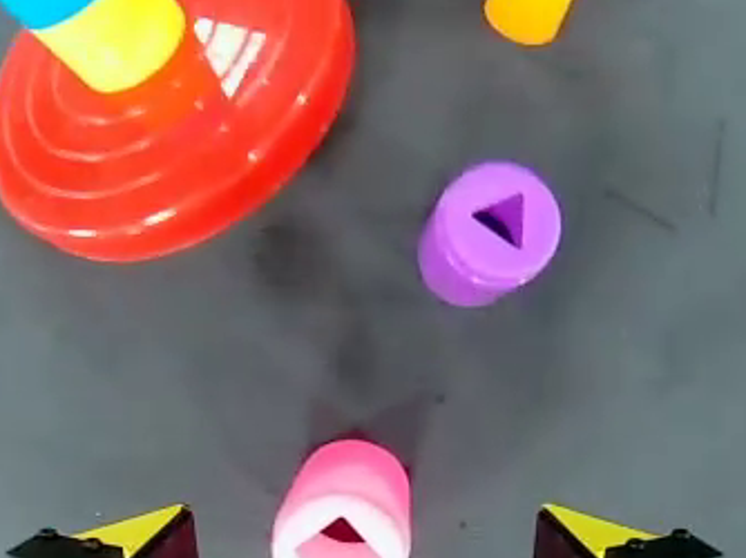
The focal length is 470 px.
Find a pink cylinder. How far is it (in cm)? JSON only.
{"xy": [342, 521], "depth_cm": 11.5}
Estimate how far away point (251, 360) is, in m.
0.162
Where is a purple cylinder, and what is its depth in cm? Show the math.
Location: (490, 239)
Endpoints: (443, 193), (530, 279)
Apparent size = √((530 - 443)² + (279 - 193)²) = 122 px
True size ≈ 2.9 cm
Depth = focal length × true size / apparent size = 470 × 2.9 / 122 = 11.2 cm
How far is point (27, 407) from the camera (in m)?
0.165
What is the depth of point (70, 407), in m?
0.164
